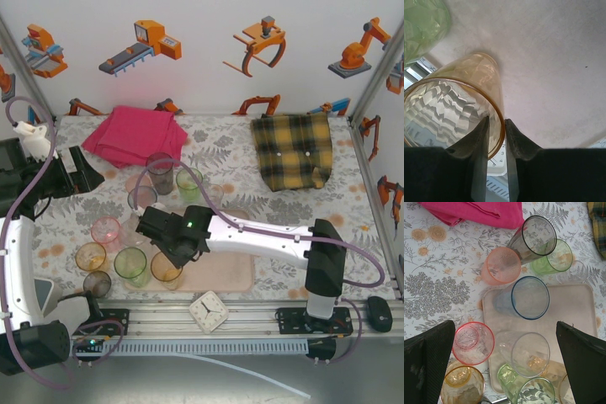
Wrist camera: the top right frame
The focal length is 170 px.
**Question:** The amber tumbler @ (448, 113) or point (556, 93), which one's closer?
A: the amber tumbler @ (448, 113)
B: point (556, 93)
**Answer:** A

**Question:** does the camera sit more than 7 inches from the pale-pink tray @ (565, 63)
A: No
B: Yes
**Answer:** B

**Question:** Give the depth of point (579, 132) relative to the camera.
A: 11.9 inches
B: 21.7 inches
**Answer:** A

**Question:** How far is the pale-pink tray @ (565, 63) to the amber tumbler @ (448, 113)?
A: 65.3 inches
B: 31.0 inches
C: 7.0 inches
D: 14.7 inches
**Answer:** C

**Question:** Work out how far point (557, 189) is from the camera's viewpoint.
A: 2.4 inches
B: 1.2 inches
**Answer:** B

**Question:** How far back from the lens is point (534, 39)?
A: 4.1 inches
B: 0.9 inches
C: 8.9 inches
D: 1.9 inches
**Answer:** C

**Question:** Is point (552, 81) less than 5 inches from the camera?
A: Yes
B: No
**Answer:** B

